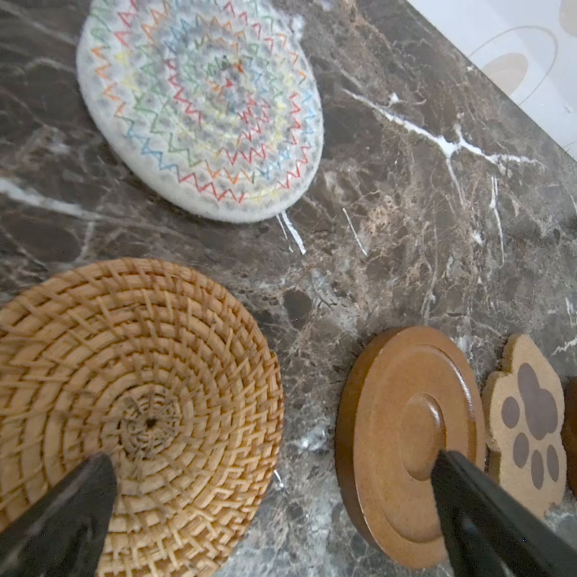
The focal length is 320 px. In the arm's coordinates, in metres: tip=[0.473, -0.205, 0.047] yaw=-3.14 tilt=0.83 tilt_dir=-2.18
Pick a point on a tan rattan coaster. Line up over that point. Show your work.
Tan rattan coaster: pixel (125, 361)
Where the gripper would land: (227, 451)
Offset right in the image ≈ -0.037 m
Offset up in the image ≈ 0.031 m
Image right, in the arm's axes = (cos(yaw), sin(yaw)) = (cos(-3.14), sin(-3.14)) = (-1.000, -0.002)
Image up, in the arm's axes = (-sin(yaw), cos(yaw)) = (0.002, -1.000)
Move = offset right × image right + offset up × image up = -0.037 × (-1.000, -0.002) + 0.031 × (0.002, -1.000) = (0.037, -0.031) m
Goal = tip + move = (0.473, -0.205) + (0.037, -0.031) = (0.510, -0.236) m
Distance to move = √(0.037² + (-0.031)²) = 0.048 m
Lined up before moving (within 0.02 m)? 0.048 ≥ 0.02, so no
